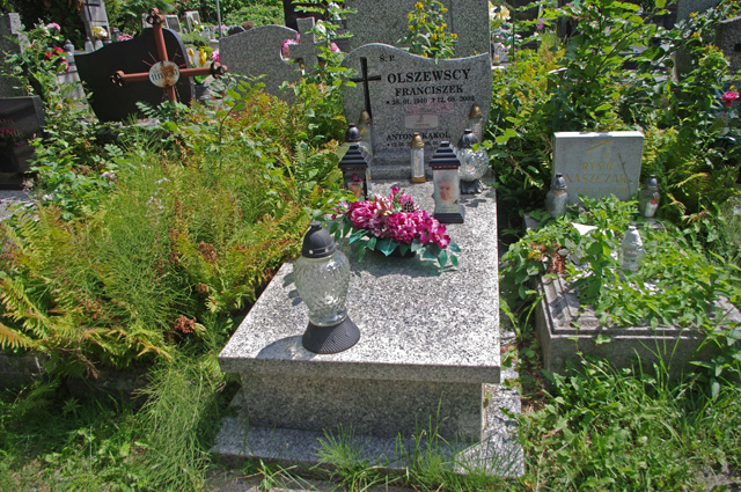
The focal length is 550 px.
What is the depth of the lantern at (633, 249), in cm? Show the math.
Edges: (634, 225), (624, 271)
Physical span: about 20.3 cm
Span in the image = sqrt((634 - 624)^2 + (271 - 225)^2) = 47 px
Distance from the camera = focal length * physical span / span in the image = 550 * 20.3 / 47 = 237.6 cm
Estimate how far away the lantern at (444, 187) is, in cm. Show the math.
Edges: (442, 141), (450, 224)
Physical span: about 37.2 cm
Span in the image = sqrt((450 - 442)^2 + (224 - 141)^2) = 83 px
Distance from the camera = focal length * physical span / span in the image = 550 * 37.2 / 83 = 246.5 cm
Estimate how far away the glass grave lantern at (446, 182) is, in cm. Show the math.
Edges: (442, 141), (449, 224)
Physical span: about 37.2 cm
Span in the image = sqrt((449 - 442)^2 + (224 - 141)^2) = 83 px
Distance from the camera = focal length * physical span / span in the image = 550 * 37.2 / 83 = 246.5 cm
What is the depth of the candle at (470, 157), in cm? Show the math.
Edges: (469, 128), (476, 194)
Physical span: about 32.6 cm
Span in the image = sqrt((476 - 469)^2 + (194 - 128)^2) = 66 px
Distance from the camera = focal length * physical span / span in the image = 550 * 32.6 / 66 = 271.7 cm
